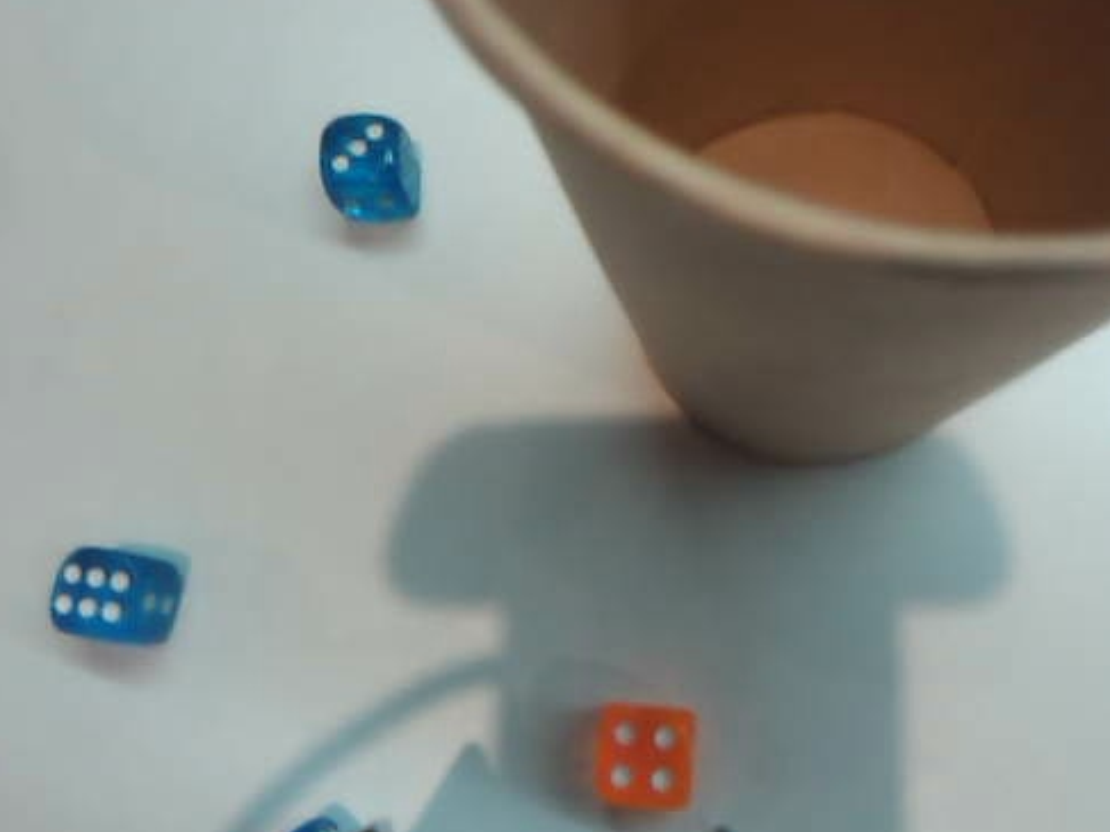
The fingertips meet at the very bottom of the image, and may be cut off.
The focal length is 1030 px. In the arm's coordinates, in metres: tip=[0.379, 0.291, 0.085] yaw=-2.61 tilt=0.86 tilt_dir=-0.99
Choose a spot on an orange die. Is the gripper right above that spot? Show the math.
Orange die: at (646, 753)
Going straight down, the gripper lands at: (594, 808)
Gap right in the image ≈ 0.008 m
Gap up in the image ≈ 0.007 m
Image right, in the arm's axes = (cos(yaw), sin(yaw)) = (cos(-2.61), sin(-2.61)) = (-0.862, -0.507)
Image up, in the arm's axes = (-sin(yaw), cos(yaw)) = (0.507, -0.862)
Move = gap right · image right + gap up · image up = 0.008 · (-0.862, -0.507) + 0.007 · (0.507, -0.862) = (-0.003, -0.010) m
Goal = tip + move = (0.379, 0.291) + (-0.003, -0.010) = (0.376, 0.281) m
Length of the move = √((-0.003)² + (-0.010)²) = 0.010 m
Lined up (within 0.02 m)? 0.010 < 0.02, so yes
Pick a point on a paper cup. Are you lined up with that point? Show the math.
Paper cup: at (858, 181)
Going straight down, the gripper lands at: (594, 808)
Gap right in the image ≈ 0.037 m
Gap up in the image ≈ 0.086 m
Image right, in the arm's axes = (cos(yaw), sin(yaw)) = (cos(-2.61), sin(-2.61)) = (-0.862, -0.507)
Image up, in the arm's axes = (-sin(yaw), cos(yaw)) = (0.507, -0.862)
Move = gap right · image right + gap up · image up = 0.037 · (-0.862, -0.507) + 0.086 · (0.507, -0.862) = (0.012, -0.093) m
Goal = tip + move = (0.379, 0.291) + (0.012, -0.093) = (0.391, 0.198) m
Length of the move = √(0.012² + (-0.093)²) = 0.094 m
Lined up (within 0.02 m)? 0.094 ≥ 0.02, so no
